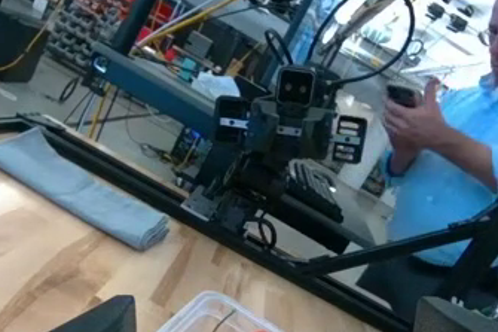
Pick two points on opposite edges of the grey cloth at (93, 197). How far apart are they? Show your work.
Actual span ≈ 23.8 cm
Endpoints: (7, 140), (158, 241)
Apparent span = √((158 - 7)² + (241 - 140)²) = 182 px
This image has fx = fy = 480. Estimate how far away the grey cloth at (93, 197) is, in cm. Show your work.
Depth = focal length · actual span / apparent span = 480 · 23.8 / 182 = 62.8 cm
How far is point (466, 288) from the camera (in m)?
0.79
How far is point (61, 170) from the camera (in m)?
0.64
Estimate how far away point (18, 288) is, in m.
0.40
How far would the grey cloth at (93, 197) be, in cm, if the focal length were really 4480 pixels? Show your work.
Depth = focal length · actual span / apparent span = 4480 · 23.8 / 182 = 585.8 cm
